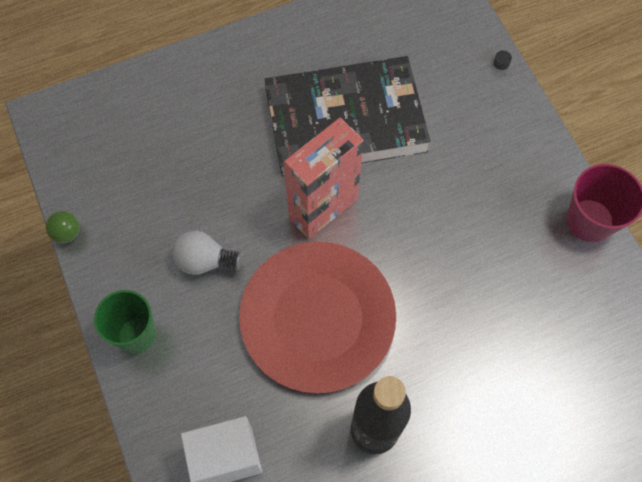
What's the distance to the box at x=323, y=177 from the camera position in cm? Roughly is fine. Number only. 96
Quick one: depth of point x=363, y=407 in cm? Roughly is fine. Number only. 85
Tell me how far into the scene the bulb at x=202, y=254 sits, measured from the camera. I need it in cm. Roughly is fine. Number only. 103
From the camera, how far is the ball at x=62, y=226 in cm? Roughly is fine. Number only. 106
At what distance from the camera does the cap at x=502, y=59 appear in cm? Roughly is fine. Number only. 118
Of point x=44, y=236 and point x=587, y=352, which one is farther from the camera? point x=44, y=236
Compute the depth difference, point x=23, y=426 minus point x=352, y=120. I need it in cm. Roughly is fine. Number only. 68
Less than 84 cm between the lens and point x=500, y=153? Nope
